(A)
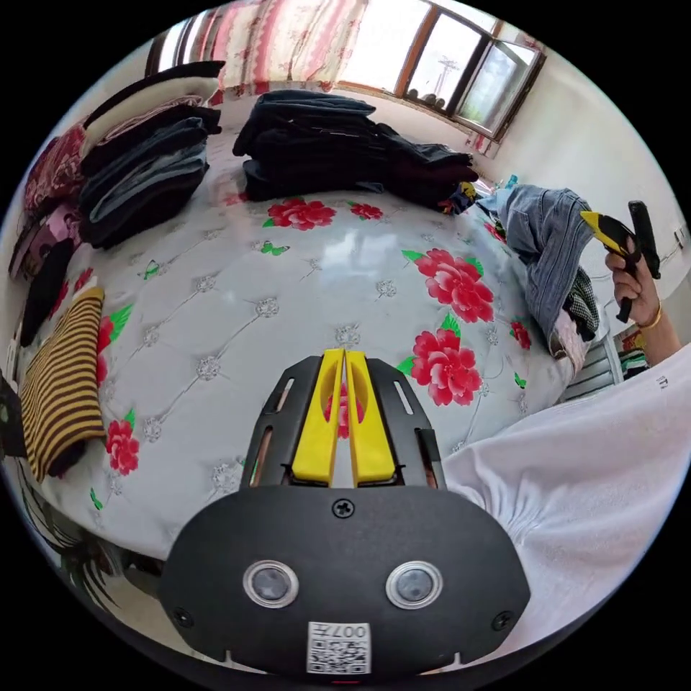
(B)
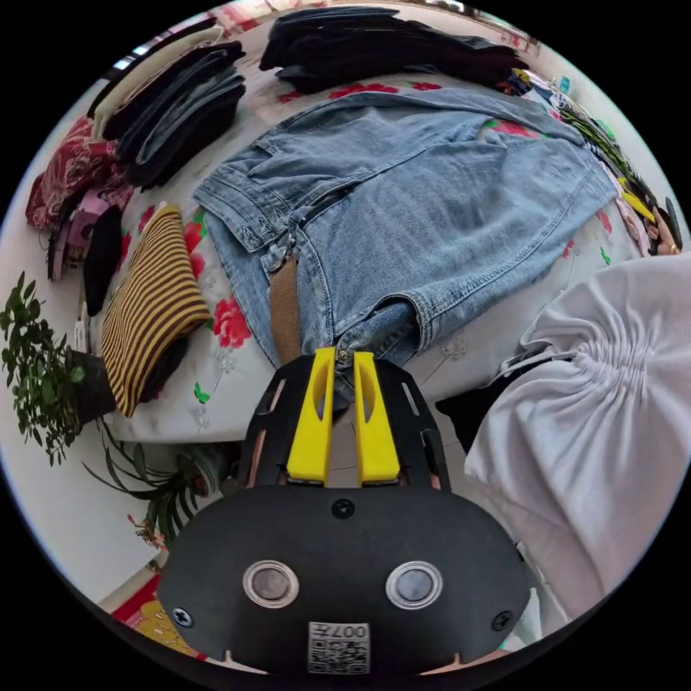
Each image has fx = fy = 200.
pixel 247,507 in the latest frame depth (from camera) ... 0.043 m
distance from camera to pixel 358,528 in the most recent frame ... 0.041 m
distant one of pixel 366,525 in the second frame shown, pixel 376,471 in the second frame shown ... Pixel 376,471 in the second frame shown
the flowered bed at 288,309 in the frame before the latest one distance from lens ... 0.333 m
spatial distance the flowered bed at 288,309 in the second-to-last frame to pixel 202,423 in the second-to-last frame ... 0.226 m
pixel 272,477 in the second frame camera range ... 0.058 m
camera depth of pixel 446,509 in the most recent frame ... 0.044 m
